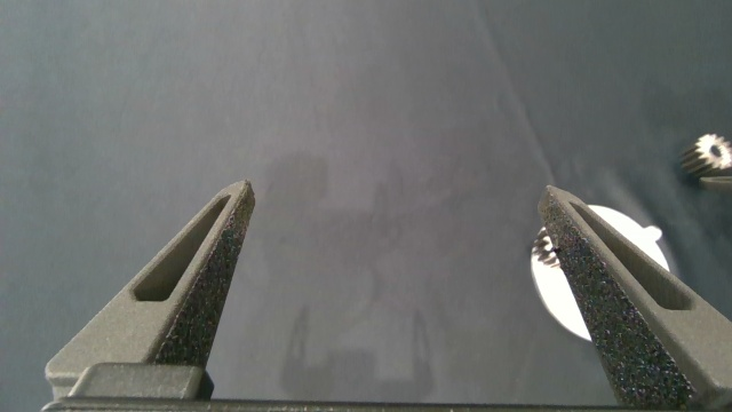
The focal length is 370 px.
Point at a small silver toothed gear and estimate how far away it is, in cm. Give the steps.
Location: (707, 156)
Edges: (706, 134), (706, 175)
Size in the image = 175 - 134 = 41 px
True size: about 4.7 cm
Distance = focal length * true size / size in the image = 370 * 4.7 / 41 = 42.4 cm
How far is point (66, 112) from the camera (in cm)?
39.9
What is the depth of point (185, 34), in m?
0.443
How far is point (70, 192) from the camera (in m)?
0.369
